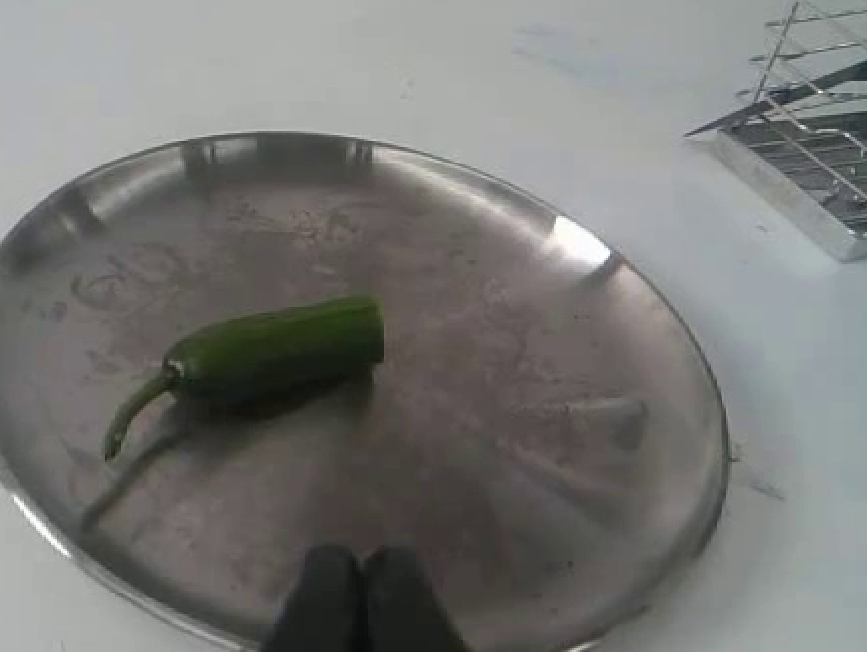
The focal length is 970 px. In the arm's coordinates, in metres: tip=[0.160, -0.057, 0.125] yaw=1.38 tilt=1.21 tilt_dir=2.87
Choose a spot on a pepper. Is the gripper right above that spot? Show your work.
Pepper: pixel (276, 347)
Where the gripper would land: below the picture
Error right in the picture: about -0.004 m
Error up in the picture: about 0.167 m
Picture right, in the arm's axes = (cos(yaw), sin(yaw)) = (cos(1.38), sin(1.38)) = (0.190, 0.982)
Picture up, in the arm's axes = (-sin(yaw), cos(yaw)) = (-0.982, 0.190)
Move = error right * picture right + error up * picture up = -0.004 * (0.190, 0.982) + 0.167 * (-0.982, 0.190) = (-0.165, 0.028) m
Goal = tip + move = (0.160, -0.057) + (-0.165, 0.028) = (-0.005, -0.029) m
Length of the move = sqrt((-0.165)^2 + 0.028^2) = 0.167 m
Lined up (within 0.02 m)? 0.167 >= 0.02, so no
